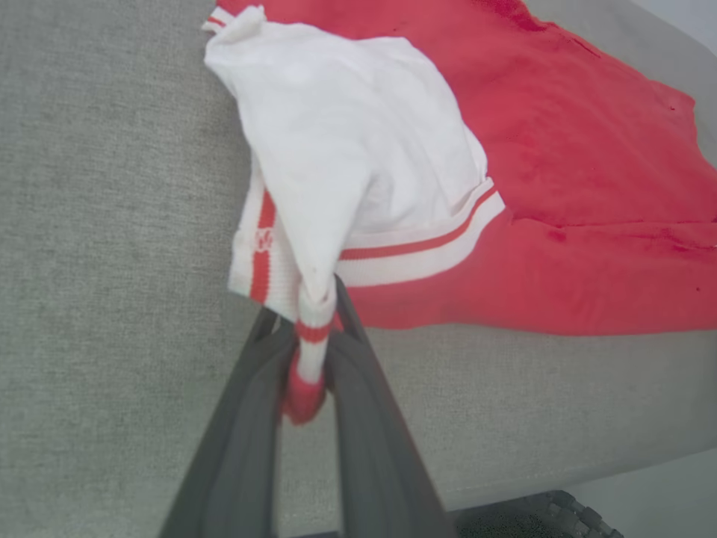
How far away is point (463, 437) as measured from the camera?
0.20m

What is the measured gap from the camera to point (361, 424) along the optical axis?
6.5 cm

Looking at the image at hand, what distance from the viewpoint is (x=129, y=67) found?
0.519ft

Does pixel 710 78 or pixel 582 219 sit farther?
pixel 710 78

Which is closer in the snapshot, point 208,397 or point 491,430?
point 208,397

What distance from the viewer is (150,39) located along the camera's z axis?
0.17 metres

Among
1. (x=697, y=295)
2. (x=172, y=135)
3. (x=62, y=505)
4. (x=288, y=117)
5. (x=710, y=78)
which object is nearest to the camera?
(x=288, y=117)

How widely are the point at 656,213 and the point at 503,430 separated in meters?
0.21

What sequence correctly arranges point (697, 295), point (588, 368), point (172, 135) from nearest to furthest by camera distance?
1. point (172, 135)
2. point (588, 368)
3. point (697, 295)

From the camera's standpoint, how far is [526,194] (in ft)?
0.77

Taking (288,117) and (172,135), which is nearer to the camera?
(288,117)

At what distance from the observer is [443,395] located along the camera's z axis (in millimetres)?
202

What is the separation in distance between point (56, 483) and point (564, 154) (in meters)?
0.33

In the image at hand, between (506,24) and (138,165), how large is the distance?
0.887ft

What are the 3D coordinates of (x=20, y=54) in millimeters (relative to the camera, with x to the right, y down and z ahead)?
(-150, -95, 140)

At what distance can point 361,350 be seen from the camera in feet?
0.25

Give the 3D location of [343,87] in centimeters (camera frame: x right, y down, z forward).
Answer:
(-0.5, -5.8, 11.3)

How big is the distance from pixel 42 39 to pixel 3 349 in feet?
0.45

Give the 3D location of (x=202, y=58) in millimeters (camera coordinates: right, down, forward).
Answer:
(-79, -107, 174)

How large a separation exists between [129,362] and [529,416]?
0.22 meters

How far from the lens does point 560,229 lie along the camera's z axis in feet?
0.78

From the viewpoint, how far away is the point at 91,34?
0.15 meters

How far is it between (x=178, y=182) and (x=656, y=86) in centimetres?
42.1
